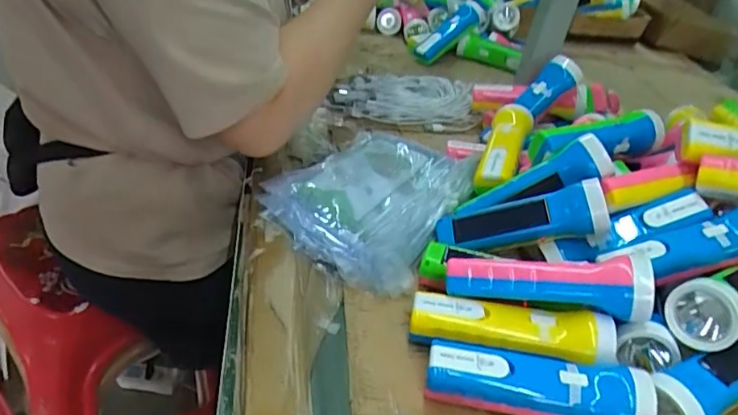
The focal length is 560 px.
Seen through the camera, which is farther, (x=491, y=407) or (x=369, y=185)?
(x=369, y=185)

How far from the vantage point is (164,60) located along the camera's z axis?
20.36 inches

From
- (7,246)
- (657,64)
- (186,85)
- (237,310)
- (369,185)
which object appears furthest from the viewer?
(657,64)

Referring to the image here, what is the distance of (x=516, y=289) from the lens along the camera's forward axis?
45.8 cm

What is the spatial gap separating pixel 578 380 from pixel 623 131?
0.34 meters

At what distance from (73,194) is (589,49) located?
1265 millimetres

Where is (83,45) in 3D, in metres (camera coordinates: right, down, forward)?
(-0.275, -0.156, 0.537)

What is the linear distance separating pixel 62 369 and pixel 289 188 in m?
0.48

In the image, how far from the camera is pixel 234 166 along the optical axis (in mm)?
699

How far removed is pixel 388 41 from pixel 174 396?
0.97 metres

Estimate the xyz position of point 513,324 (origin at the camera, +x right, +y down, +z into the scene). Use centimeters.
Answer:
(11.7, 9.4, 45.2)

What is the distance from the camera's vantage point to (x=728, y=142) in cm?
53.6

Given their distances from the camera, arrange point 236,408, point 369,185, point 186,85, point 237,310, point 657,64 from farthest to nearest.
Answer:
1. point 657,64
2. point 369,185
3. point 186,85
4. point 237,310
5. point 236,408

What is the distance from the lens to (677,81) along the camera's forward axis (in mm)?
1491

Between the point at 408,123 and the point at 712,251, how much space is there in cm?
47.8

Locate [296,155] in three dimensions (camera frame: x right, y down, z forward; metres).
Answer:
(-0.099, -0.070, 0.757)

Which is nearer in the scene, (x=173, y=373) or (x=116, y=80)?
(x=116, y=80)

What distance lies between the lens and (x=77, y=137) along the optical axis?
2.096 feet

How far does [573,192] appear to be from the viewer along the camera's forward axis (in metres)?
0.53

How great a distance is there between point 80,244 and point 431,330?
1.561 ft

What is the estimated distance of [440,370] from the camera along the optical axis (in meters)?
0.41

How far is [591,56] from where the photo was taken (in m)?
1.42
